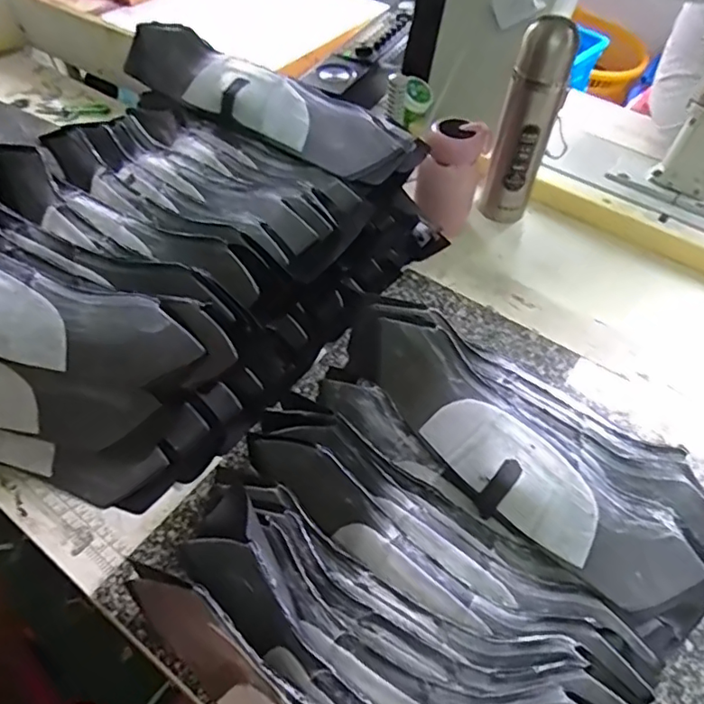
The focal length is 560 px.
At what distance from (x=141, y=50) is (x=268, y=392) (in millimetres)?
418

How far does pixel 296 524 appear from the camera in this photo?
1.340 feet

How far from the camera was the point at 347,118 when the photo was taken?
0.57 m

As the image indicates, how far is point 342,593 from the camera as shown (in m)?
0.38

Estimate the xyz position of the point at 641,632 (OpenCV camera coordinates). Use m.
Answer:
(0.207, 0.201, 0.400)

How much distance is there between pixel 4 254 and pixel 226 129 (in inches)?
9.35

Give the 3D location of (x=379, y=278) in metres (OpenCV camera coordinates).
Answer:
(0.031, -0.082, 0.621)

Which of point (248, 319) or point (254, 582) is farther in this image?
point (248, 319)

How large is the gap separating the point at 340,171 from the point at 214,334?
22.1 centimetres

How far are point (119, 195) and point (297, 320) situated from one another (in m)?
0.20

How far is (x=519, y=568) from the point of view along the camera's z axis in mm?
399

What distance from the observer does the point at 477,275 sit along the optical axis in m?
0.68

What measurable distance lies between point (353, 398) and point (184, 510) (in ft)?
0.55

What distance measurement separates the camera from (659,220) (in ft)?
2.46

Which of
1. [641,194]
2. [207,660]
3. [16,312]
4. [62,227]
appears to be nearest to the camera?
[207,660]

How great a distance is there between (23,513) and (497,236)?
619 mm

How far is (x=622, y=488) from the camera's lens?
41.1 centimetres

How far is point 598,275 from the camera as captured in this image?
694 millimetres

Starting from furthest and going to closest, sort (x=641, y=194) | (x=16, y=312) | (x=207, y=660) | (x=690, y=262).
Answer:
(x=641, y=194), (x=690, y=262), (x=16, y=312), (x=207, y=660)

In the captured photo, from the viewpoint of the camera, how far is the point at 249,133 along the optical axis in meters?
0.55

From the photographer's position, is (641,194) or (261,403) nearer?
(261,403)

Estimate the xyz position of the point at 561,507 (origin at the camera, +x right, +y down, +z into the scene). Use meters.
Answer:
(0.149, 0.110, 0.396)
